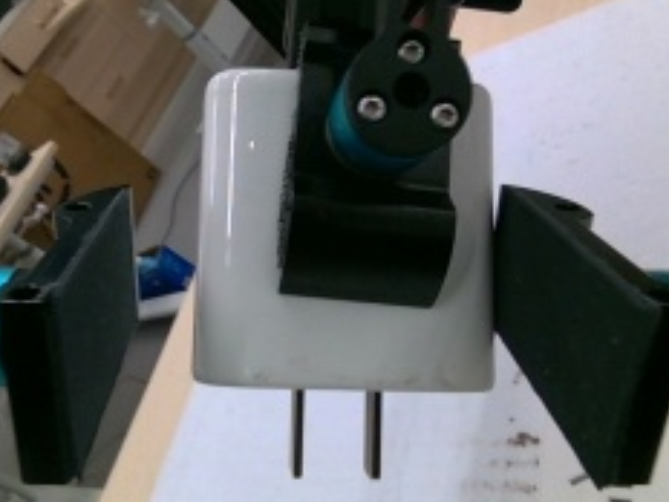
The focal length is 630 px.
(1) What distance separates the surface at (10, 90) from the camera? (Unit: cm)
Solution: 325.8 cm.
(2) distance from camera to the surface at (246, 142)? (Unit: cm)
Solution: 12.5 cm.
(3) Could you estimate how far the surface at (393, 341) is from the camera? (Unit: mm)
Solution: 127 mm.
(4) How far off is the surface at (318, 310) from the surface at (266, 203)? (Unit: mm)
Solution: 24 mm.
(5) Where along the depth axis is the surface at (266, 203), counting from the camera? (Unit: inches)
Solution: 4.9 in.
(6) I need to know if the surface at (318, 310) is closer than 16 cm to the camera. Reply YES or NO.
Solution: YES.
